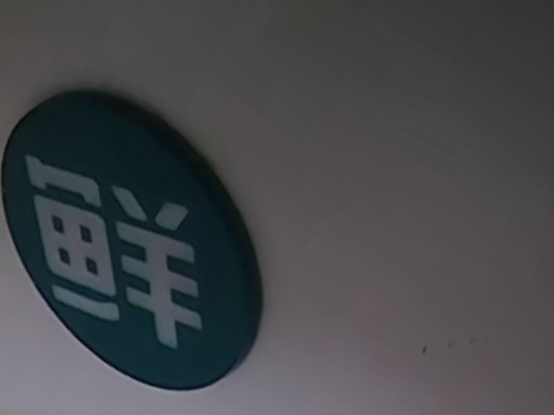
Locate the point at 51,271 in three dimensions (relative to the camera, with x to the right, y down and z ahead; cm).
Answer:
(-32.0, 9.1, 108.2)

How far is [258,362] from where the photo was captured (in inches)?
37.15

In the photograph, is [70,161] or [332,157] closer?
[332,157]

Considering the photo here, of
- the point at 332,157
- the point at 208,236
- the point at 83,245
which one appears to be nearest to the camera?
the point at 332,157

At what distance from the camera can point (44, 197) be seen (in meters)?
1.006

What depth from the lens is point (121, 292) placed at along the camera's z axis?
1.009 meters

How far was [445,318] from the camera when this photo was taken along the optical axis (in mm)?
790

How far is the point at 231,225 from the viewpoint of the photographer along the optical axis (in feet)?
2.869

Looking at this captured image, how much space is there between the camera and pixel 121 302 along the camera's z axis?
1.018 metres

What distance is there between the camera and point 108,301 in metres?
1.033

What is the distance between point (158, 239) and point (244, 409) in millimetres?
256

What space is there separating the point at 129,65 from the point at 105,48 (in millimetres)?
43

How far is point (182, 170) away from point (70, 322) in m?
0.379

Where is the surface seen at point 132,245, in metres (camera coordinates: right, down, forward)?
(-0.178, 0.047, 0.947)

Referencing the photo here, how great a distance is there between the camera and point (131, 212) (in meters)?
0.929

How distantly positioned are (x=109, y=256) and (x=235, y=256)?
0.194 m

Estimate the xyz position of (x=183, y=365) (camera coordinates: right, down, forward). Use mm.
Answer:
(-122, 207, 1003)

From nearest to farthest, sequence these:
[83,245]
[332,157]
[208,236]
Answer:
1. [332,157]
2. [208,236]
3. [83,245]

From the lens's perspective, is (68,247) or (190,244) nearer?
(190,244)

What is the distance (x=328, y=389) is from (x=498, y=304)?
25.8 cm

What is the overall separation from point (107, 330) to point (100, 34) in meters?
0.407

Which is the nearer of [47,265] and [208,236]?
[208,236]

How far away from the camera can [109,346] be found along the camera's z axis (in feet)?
3.560
